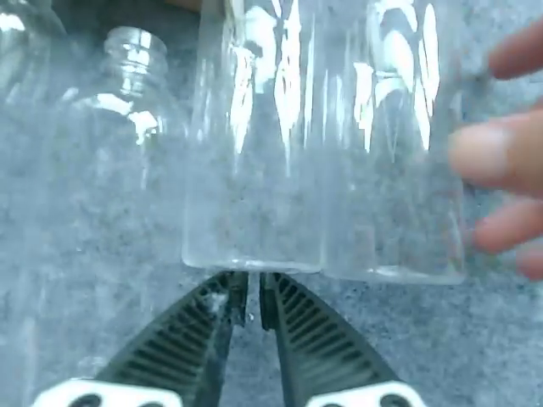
**Question:** Find which of the surface at (171, 334) and the surface at (181, 229) lies farther from the camera. Tell me briefly.
**Answer:** It's the surface at (181, 229).

**Question:** What's the depth to the surface at (50, 280)? Tell me briefly.
**Answer:** I'd say 12.9 centimeters.

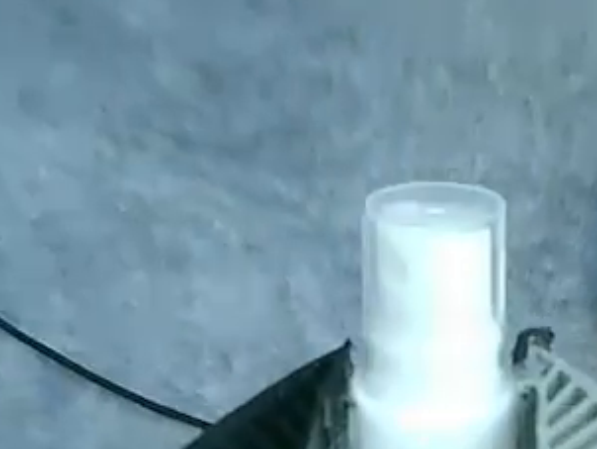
**Question:** Find which of the surface at (38, 6) and the surface at (485, 402) lies farther from the camera. Tell me briefly.
**Answer:** It's the surface at (38, 6).

**Question:** What's the depth to the surface at (46, 299)? Tell me briefly.
**Answer:** I'd say 21.2 centimeters.

